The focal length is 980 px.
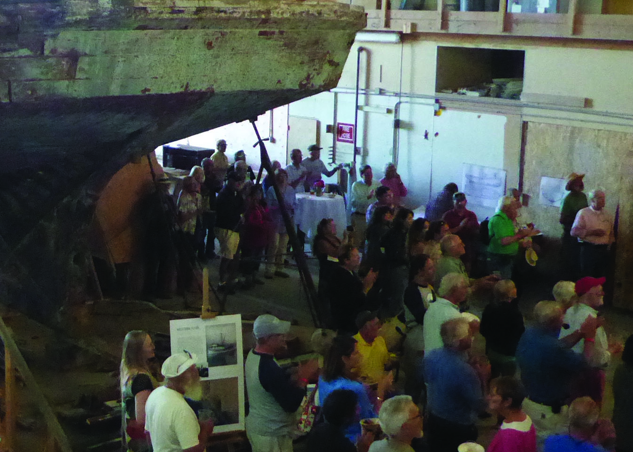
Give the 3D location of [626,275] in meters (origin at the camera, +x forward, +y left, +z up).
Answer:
(12.74, -4.01, -0.64)

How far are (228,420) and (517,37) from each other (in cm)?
867

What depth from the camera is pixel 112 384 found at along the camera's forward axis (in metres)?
9.80

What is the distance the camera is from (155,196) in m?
12.9

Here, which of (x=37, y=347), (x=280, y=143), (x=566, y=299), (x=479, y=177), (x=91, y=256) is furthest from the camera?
(x=280, y=143)

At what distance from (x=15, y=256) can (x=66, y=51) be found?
3702 mm

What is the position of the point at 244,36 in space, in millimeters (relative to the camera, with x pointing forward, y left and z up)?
(9034, 662, 1754)

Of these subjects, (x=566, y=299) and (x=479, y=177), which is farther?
(x=479, y=177)

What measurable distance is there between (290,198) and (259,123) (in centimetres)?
469

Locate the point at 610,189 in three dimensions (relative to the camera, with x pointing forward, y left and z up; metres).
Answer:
(13.09, -3.92, 0.48)

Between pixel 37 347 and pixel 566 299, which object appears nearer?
pixel 566 299

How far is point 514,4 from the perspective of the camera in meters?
14.4

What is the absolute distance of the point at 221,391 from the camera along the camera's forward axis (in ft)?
24.8

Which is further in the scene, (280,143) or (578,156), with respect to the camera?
(280,143)

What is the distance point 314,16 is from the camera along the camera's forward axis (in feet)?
30.9

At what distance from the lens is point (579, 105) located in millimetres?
13433

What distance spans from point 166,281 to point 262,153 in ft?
8.51

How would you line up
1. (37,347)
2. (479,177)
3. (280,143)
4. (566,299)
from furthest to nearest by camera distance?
1. (280,143)
2. (479,177)
3. (37,347)
4. (566,299)

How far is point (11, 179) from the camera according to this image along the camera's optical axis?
11.2 meters

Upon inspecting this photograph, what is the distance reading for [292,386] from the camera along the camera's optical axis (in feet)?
21.3

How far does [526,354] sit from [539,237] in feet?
21.9

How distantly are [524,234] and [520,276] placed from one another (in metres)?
0.99

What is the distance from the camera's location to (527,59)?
14.1 m
